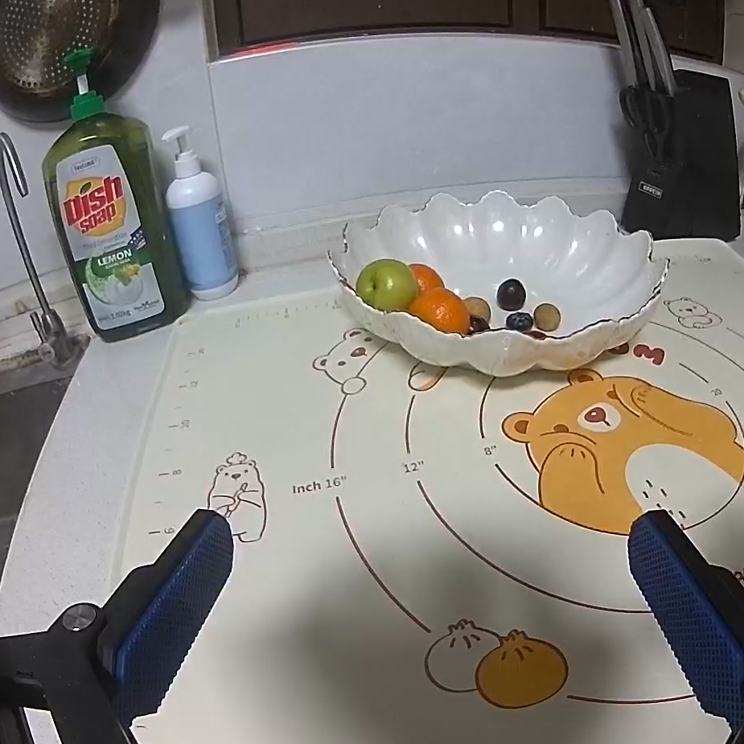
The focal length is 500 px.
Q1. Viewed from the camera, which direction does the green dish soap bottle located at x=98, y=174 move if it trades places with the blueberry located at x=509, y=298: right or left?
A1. right

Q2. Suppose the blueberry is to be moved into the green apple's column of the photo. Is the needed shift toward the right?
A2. no

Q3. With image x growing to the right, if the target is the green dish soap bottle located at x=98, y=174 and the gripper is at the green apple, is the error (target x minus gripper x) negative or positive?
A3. negative

